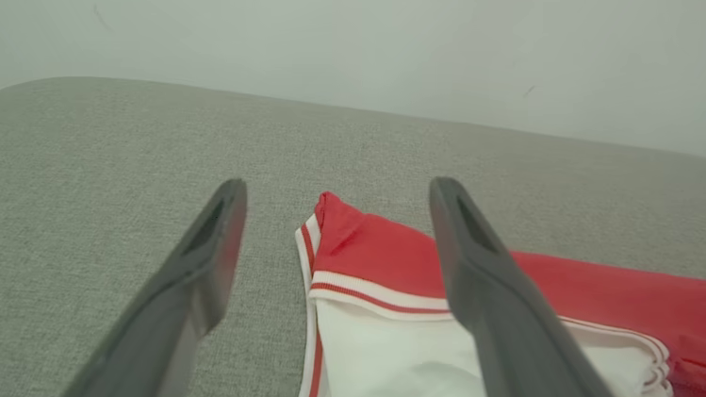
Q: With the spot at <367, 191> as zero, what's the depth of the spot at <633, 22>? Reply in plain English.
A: Compared with the spot at <367, 191>, the spot at <633, 22> is farther from the lens by 26.3 centimeters.
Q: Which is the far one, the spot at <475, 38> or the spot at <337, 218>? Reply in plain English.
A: Checking the spot at <475, 38> against the spot at <337, 218>, the farther from the camera turns out to be the spot at <475, 38>.
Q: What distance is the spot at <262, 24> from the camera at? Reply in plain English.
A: The range from the camera to the spot at <262, 24> is 57.6 centimeters.
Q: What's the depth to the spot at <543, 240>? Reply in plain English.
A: The spot at <543, 240> appears at a camera distance of 31.0 centimeters.
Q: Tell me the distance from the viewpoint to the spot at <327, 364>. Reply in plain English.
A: The spot at <327, 364> appears at a camera distance of 20.1 centimeters.
